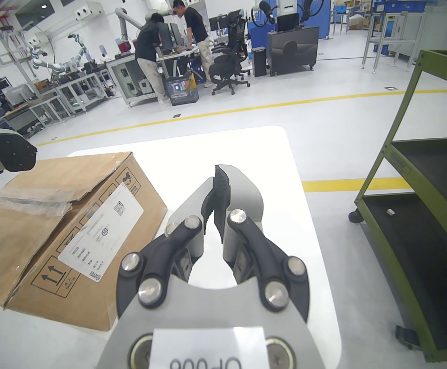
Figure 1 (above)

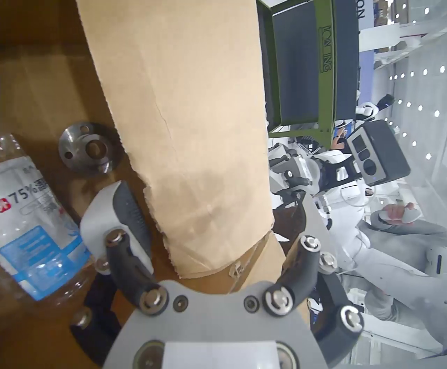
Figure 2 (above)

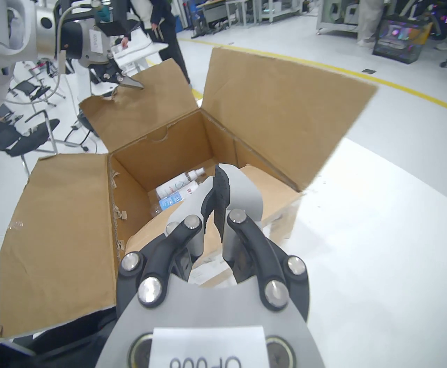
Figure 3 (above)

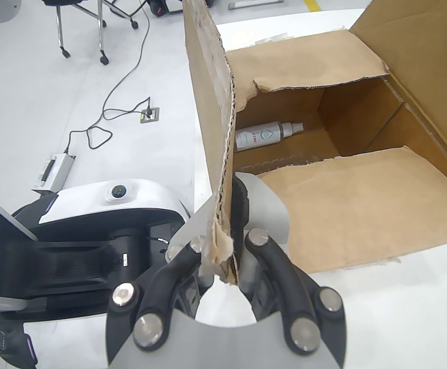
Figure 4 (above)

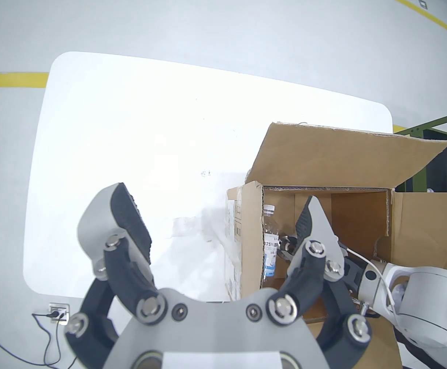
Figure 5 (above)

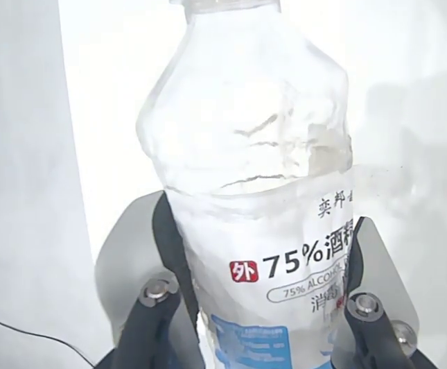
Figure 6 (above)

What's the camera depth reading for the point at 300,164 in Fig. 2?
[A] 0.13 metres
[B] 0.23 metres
B
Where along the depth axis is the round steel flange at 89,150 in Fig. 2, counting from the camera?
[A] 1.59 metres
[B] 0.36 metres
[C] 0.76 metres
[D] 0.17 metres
D
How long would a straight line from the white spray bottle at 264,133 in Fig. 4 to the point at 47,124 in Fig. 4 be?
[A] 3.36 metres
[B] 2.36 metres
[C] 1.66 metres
C
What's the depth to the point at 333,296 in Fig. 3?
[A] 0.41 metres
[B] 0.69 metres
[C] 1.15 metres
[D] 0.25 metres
D
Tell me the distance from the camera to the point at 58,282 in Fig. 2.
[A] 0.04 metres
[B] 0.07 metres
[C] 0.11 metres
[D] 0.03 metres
C
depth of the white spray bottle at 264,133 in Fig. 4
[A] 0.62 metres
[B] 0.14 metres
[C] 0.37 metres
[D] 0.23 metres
C
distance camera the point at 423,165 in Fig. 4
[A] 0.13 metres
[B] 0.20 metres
B
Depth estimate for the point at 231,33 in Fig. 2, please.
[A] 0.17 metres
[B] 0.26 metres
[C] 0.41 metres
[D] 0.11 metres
D
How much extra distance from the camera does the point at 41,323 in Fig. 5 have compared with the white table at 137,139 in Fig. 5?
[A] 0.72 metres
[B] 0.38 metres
B
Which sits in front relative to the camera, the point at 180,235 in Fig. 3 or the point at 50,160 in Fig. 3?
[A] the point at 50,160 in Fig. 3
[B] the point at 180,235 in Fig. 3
B
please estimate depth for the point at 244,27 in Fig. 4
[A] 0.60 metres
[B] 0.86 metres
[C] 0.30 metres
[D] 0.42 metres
A
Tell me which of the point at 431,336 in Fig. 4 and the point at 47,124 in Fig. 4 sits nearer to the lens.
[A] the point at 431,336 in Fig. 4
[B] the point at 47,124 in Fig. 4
A
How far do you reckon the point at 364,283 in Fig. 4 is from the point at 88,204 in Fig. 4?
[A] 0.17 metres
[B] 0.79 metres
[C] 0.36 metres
B
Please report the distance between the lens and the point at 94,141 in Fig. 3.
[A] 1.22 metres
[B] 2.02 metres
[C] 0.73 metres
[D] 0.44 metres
B
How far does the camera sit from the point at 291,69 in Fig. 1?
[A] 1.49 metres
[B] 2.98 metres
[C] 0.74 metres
B
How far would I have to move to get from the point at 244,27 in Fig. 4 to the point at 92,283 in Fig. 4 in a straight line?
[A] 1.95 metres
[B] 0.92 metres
B
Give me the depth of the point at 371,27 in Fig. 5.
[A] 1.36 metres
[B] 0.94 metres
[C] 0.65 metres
A
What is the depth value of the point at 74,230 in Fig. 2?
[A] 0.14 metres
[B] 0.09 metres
A
